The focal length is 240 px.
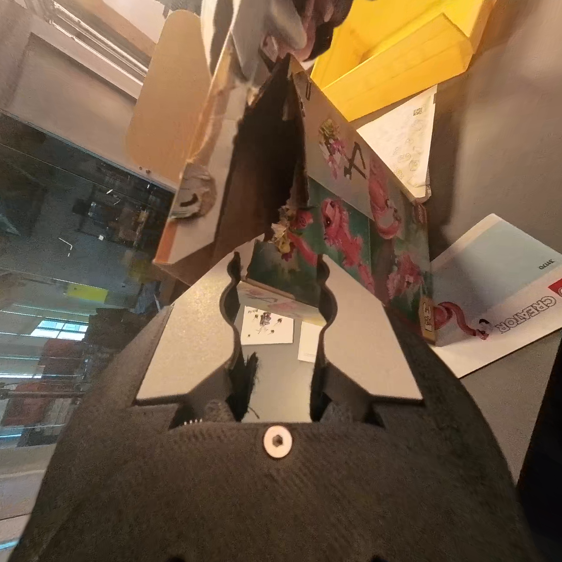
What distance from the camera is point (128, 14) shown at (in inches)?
138.26

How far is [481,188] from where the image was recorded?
0.949ft

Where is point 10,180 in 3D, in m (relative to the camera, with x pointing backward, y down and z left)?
(-3.172, -1.352, 3.636)

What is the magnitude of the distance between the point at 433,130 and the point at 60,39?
4.665 metres

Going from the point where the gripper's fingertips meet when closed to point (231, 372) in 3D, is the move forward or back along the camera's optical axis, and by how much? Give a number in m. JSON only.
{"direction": "back", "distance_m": 0.083}

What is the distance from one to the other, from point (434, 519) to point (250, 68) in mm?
224

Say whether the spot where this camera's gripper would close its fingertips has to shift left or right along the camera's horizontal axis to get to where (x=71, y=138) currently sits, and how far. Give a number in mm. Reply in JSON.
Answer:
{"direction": "left", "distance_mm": 2730}

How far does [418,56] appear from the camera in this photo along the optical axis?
34.2 centimetres

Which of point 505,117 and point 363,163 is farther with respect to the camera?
point 505,117

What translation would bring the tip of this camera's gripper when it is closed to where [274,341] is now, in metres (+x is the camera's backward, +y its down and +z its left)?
(-0.358, 0.145, 0.015)

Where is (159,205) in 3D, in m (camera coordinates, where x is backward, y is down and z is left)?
(-3.941, -1.265, 2.038)

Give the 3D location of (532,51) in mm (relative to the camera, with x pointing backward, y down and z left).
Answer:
(-289, -282, -309)

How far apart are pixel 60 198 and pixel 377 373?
4915 millimetres

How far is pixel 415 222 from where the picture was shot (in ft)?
0.962

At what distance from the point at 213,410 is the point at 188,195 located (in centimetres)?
10.5

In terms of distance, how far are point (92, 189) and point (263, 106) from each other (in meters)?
4.698

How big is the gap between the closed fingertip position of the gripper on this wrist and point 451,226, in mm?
272

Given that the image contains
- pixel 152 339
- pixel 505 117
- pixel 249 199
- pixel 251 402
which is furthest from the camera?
pixel 251 402

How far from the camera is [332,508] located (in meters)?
0.041

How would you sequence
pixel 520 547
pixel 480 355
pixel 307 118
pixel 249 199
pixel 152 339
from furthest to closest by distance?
pixel 480 355 → pixel 307 118 → pixel 249 199 → pixel 152 339 → pixel 520 547

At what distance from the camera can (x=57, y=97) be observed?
116.40 inches

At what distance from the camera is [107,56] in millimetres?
3418

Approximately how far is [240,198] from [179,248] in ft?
0.149

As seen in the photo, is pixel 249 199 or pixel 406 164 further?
pixel 406 164

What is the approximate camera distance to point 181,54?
52.4 centimetres

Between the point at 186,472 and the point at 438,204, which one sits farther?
the point at 438,204

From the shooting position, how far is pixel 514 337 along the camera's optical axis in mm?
230
